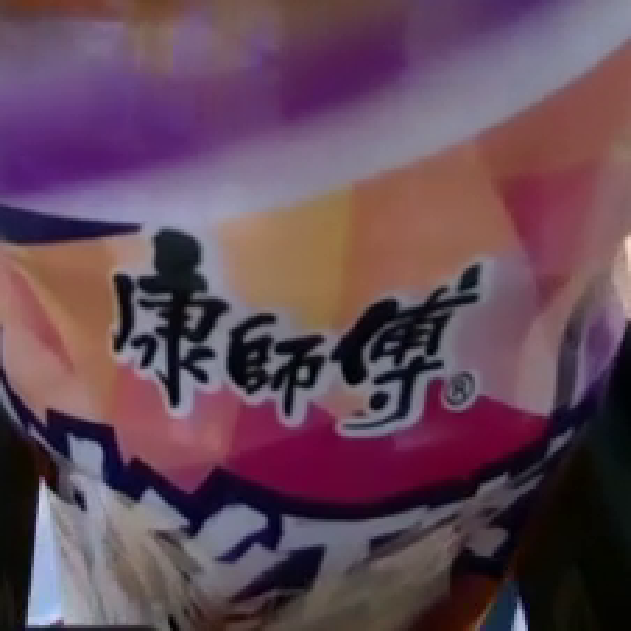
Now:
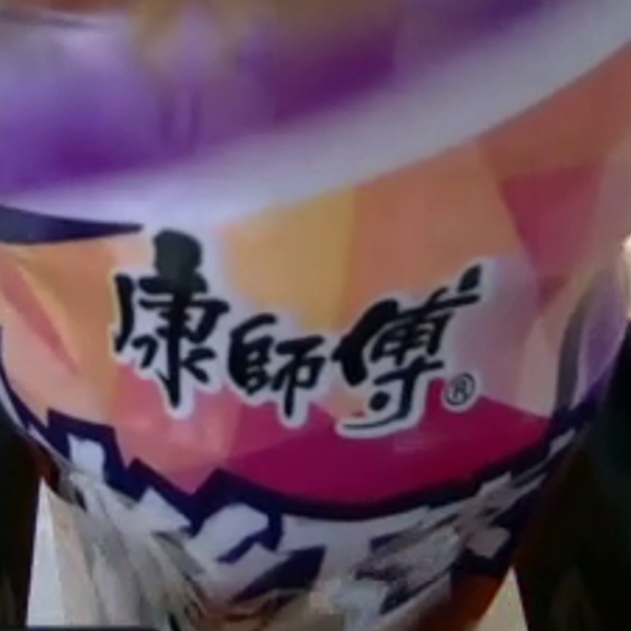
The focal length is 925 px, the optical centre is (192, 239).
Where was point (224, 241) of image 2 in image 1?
moved
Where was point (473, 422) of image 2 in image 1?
on the gripper
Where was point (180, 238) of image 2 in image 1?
moved
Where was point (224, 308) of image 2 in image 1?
moved
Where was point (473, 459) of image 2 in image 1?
on the gripper
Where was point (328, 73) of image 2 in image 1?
on the gripper
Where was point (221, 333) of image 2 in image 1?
moved
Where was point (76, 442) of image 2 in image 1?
on the gripper
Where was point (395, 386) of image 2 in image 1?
on the gripper
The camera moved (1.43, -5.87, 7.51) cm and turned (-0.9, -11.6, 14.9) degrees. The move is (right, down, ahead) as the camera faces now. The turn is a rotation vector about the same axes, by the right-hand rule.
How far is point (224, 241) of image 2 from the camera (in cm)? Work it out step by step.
Match in image 1: it moved, so can't triangulate
Estimated depth: about 6.3 cm
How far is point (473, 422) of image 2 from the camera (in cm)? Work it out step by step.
Match in image 1: it moves with the camera, so can't triangulate
Estimated depth: about 7.2 cm
